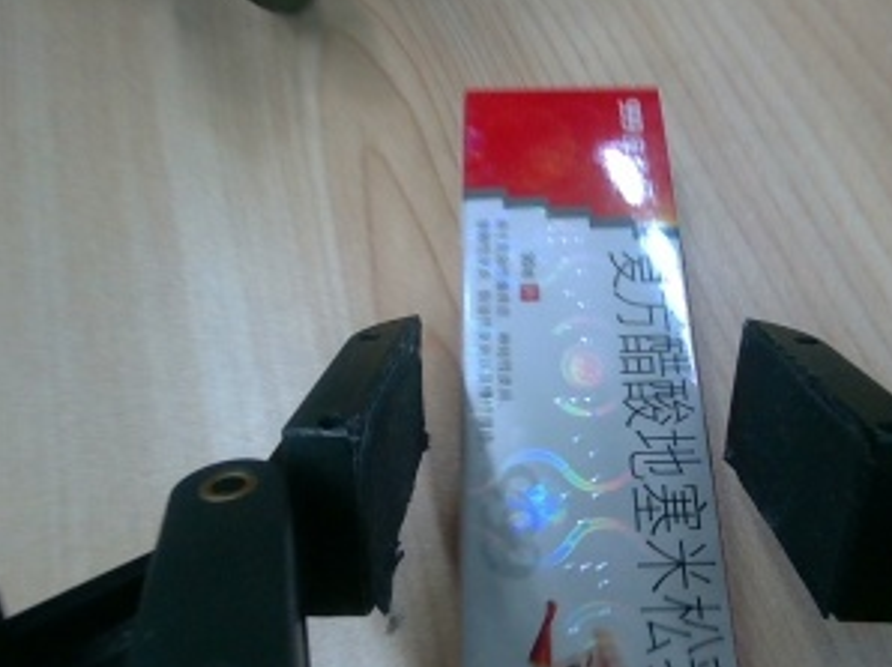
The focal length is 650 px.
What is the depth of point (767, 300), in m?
0.139
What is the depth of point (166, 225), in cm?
14.5
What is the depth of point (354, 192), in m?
0.149
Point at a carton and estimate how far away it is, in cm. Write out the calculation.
Pixel: (585, 417)
Opposite edges: (465, 393), (701, 393)
Apparent span = 701 − 465 = 236 px
Real span ≈ 3.9 cm
Distance = focal length × real span / apparent span = 650 × 3.9 / 236 = 10.7 cm
